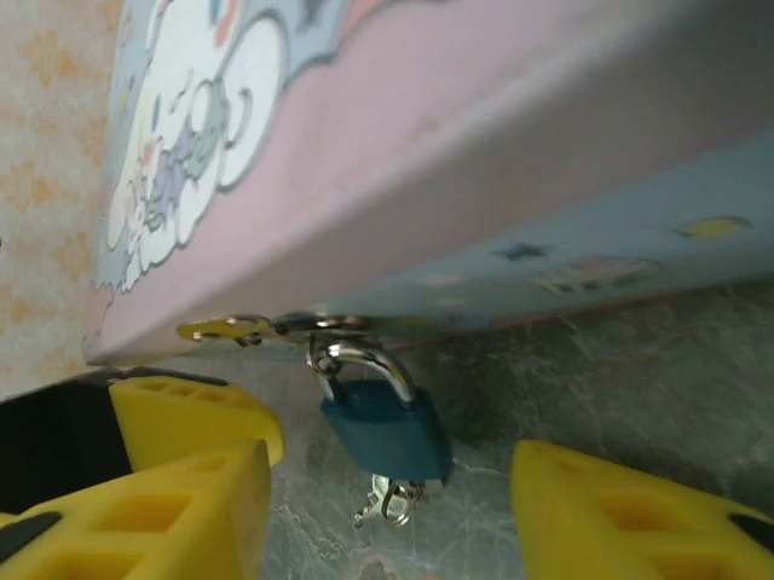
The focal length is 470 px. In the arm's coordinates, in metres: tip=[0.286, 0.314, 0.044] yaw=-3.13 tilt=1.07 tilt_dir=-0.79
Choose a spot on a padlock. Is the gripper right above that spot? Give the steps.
Padlock: pixel (390, 433)
Going straight down, the gripper lands at: (414, 461)
Offset right in the image ~ 0.000 m
Offset up in the image ~ 0.005 m
Image right, in the arm's axes = (cos(yaw), sin(yaw)) = (cos(-3.13), sin(-3.13)) = (-1.000, -0.012)
Image up, in the arm's axes = (-sin(yaw), cos(yaw)) = (0.012, -1.000)
Move = offset right * image right + offset up * image up = 0.000 * (-1.000, -0.012) + 0.005 * (0.012, -1.000) = (0.000, -0.005) m
Target = tip + move = (0.286, 0.314) + (0.000, -0.005) = (0.286, 0.309) m
Length of the move = sqrt(0.000**2 + (-0.005)**2) = 0.005 m
Lined up (within 0.02 m)? 0.005 < 0.02, so yes
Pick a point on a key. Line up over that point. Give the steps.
Key: pixel (388, 499)
Going straight down, the gripper lands at: (414, 461)
Offset right in the image ~ -0.036 m
Offset up in the image ~ -0.017 m
Image right, in the arm's axes = (cos(yaw), sin(yaw)) = (cos(-3.13), sin(-3.13)) = (-1.000, -0.012)
Image up, in the arm's axes = (-sin(yaw), cos(yaw)) = (0.012, -1.000)
Move = offset right * image right + offset up * image up = -0.036 * (-1.000, -0.012) + (-0.017) * (0.012, -1.000) = (0.036, 0.017) m
Target = tip + move = (0.286, 0.314) + (0.036, 0.017) = (0.322, 0.331) m
Length of the move = sqrt(0.036**2 + 0.017**2) = 0.040 m
Lined up already (within 0.02 m)? 0.040 >= 0.02, so no
